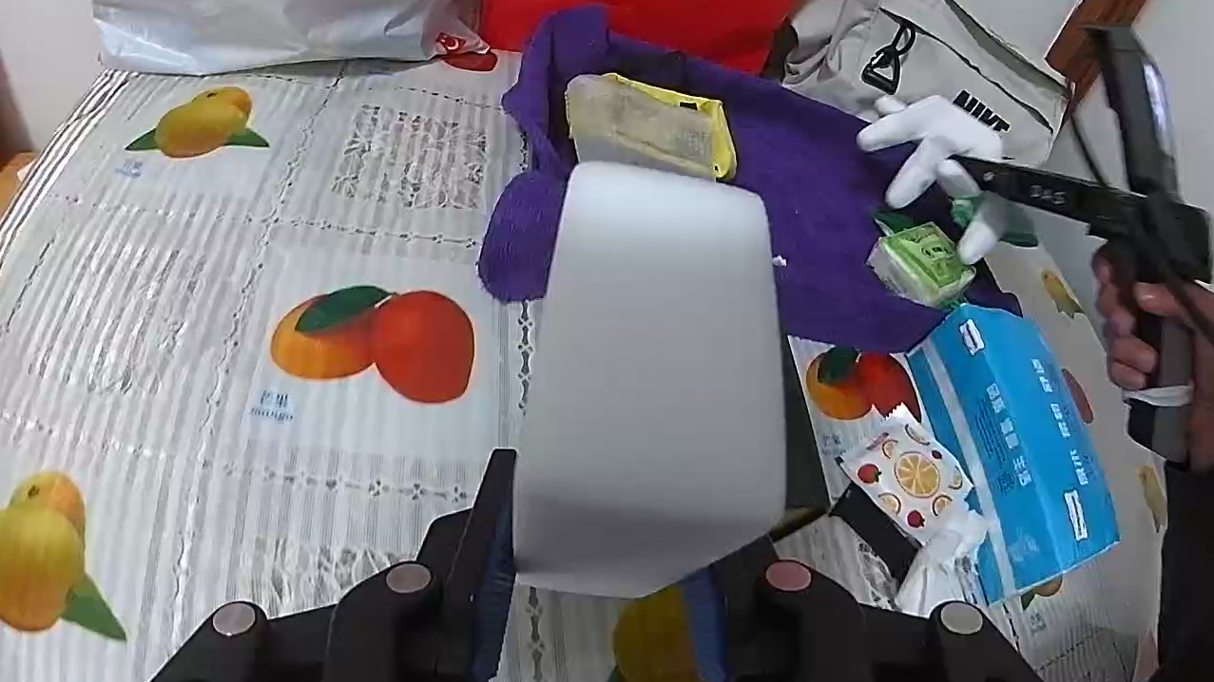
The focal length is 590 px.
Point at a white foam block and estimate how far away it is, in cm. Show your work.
Location: (649, 466)
Opposite edges: (534, 372), (782, 397)
Size in pixels = √((782 - 534)² + (397 - 372)²) = 249 px
True size ≈ 2.7 cm
Depth = focal length · true size / size in pixels = 590 · 2.7 / 249 = 6.4 cm
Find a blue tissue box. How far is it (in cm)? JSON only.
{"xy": [987, 377], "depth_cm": 25.2}
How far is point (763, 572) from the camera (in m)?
0.080
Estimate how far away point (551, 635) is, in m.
0.175
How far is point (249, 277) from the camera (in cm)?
22.1
